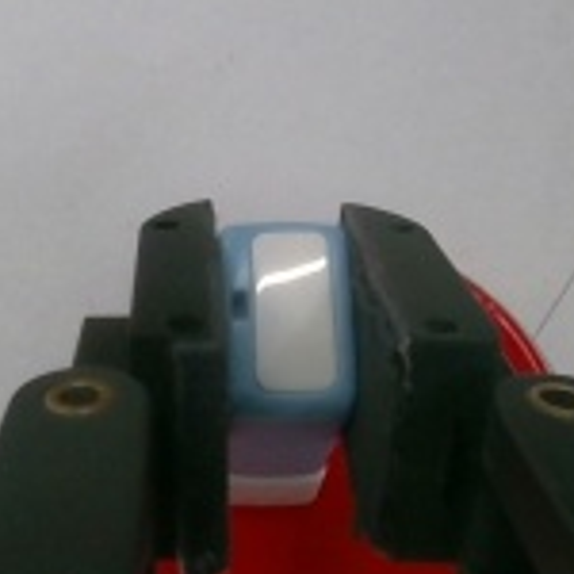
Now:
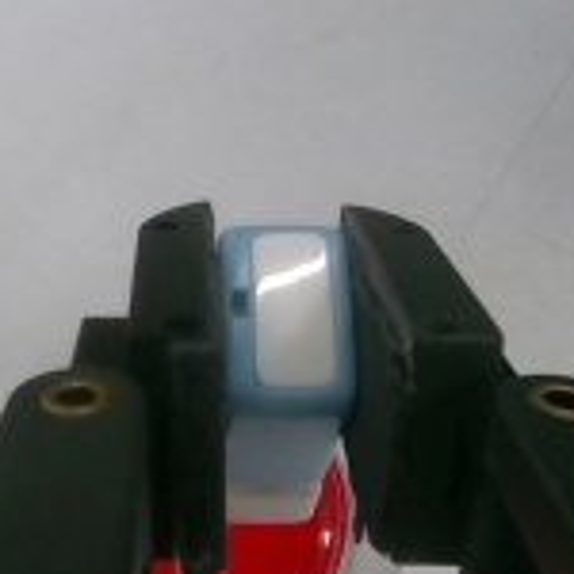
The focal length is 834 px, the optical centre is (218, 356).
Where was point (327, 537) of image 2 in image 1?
hidden
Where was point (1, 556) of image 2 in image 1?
on the gripper
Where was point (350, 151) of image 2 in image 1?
out of view
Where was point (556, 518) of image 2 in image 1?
on the gripper
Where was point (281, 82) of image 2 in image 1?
out of view
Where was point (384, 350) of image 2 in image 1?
on the gripper
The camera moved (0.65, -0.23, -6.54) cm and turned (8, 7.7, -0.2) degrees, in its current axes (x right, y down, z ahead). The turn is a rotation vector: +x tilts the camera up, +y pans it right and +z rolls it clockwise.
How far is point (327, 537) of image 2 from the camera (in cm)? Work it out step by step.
Match in image 1: hidden, so can't triangulate
Depth by eye ≈ 19.6 cm
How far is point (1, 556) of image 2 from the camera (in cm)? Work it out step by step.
Match in image 1: it moves with the camera, so can't triangulate
Depth by eye ≈ 5.9 cm
